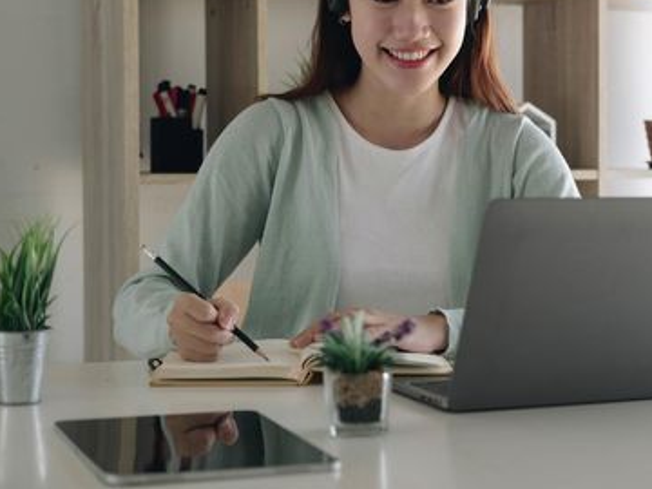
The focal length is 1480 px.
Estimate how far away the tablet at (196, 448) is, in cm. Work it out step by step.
Edge pixels: (56, 422), (335, 466)
Physical size ≈ 26.3 cm
Size in the image = √((335 - 56)² + (466 - 422)²) = 282 px
Distance = focal length · physical size / size in the image = 1480 · 26.3 / 282 = 138.0 cm
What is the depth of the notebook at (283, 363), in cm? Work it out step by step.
Edge pixels: (159, 361), (450, 361)
Physical size ≈ 35.4 cm
Size in the image = 450 - 159 = 291 px
Distance = focal length · physical size / size in the image = 1480 · 35.4 / 291 = 180.0 cm
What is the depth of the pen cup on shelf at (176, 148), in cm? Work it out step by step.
Edge pixels: (175, 117), (175, 173)
Physical size ≈ 12.9 cm
Size in the image = 173 - 117 = 56 px
Distance = focal length · physical size / size in the image = 1480 · 12.9 / 56 = 340.9 cm
